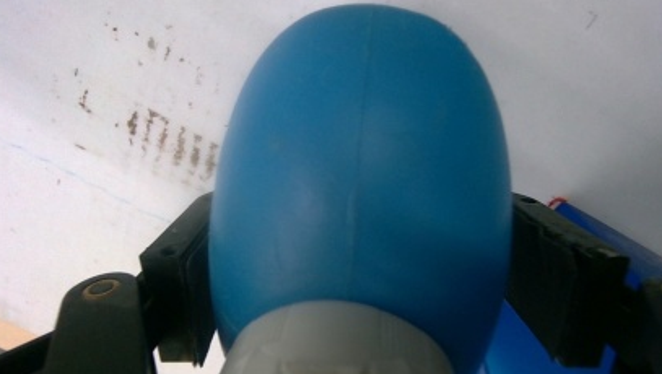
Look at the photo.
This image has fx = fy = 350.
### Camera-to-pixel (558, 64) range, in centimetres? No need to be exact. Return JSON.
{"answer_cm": 19}

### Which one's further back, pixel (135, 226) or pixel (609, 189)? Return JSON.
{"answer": "pixel (135, 226)"}

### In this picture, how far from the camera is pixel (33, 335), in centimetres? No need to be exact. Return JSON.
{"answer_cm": 34}

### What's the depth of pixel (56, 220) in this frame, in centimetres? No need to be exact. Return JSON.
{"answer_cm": 27}

